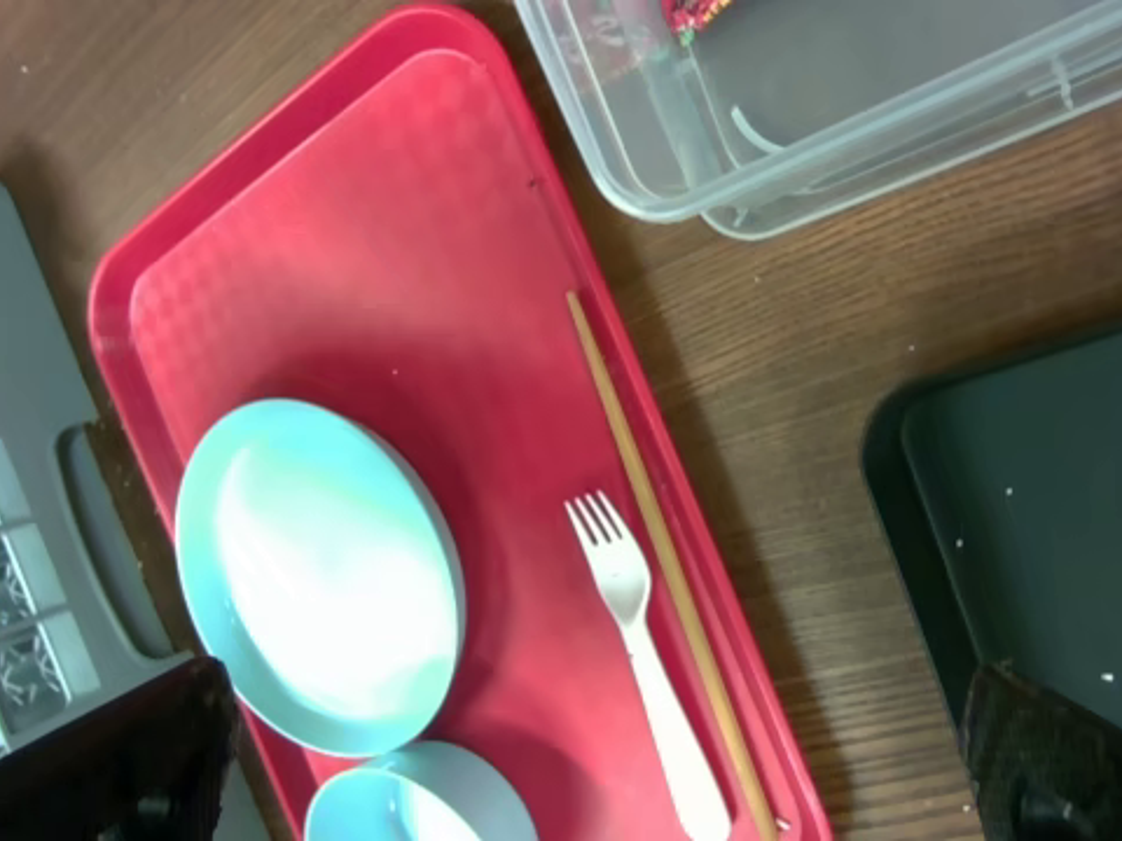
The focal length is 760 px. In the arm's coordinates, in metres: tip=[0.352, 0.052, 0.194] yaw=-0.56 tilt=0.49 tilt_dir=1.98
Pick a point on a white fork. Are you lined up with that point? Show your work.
White fork: at (618, 561)
Going straight down, the gripper lands at: (823, 433)
Error right in the image ≈ -0.079 m
Error up in the image ≈ -0.059 m
Image right, in the arm's axes = (cos(yaw), sin(yaw)) = (cos(-0.56), sin(-0.56)) = (0.847, -0.531)
Image up, in the arm's axes = (-sin(yaw), cos(yaw)) = (0.531, 0.847)
Move = error right × image right + error up × image up = -0.079 × (0.847, -0.531) + (-0.059) × (0.531, 0.847) = (-0.098, -0.008) m
Goal = tip + move = (0.352, 0.052) + (-0.098, -0.008) = (0.254, 0.044) m
Distance to move = √((-0.098)² + (-0.008)²) = 0.098 m
Lined up (within 0.02 m)? 0.098 ≥ 0.02, so no
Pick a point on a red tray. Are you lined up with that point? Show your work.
Red tray: at (349, 276)
Going straight down, the gripper lands at: (823, 433)
Error right in the image ≈ -0.219 m
Error up in the image ≈ 0.059 m
Image right, in the arm's axes = (cos(yaw), sin(yaw)) = (cos(-0.56), sin(-0.56)) = (0.847, -0.531)
Image up, in the arm's axes = (-sin(yaw), cos(yaw)) = (0.531, 0.847)
Move = error right × image right + error up × image up = -0.219 × (0.847, -0.531) + 0.059 × (0.531, 0.847) = (-0.154, 0.166) m
Goal = tip + move = (0.352, 0.052) + (-0.154, 0.166) = (0.198, 0.218) m
Distance to move = √((-0.154)² + 0.166²) = 0.226 m
Lined up (within 0.02 m)? 0.226 ≥ 0.02, so no
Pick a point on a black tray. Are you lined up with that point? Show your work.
Black tray: at (1064, 452)
Going straight down, the gripper lands at: (823, 433)
Error right in the image ≈ 0.077 m
Error up in the image ≈ 0.001 m
Image right, in the arm's axes = (cos(yaw), sin(yaw)) = (cos(-0.56), sin(-0.56)) = (0.847, -0.531)
Image up, in the arm's axes = (-sin(yaw), cos(yaw)) = (0.531, 0.847)
Move = error right × image right + error up × image up = 0.077 × (0.847, -0.531) + 0.001 × (0.531, 0.847) = (0.066, -0.040) m
Goal = tip + move = (0.352, 0.052) + (0.066, -0.040) = (0.418, 0.012) m
Distance to move = √(0.066² + (-0.040)²) = 0.077 m
Lined up (within 0.02 m)? 0.077 ≥ 0.02, so no
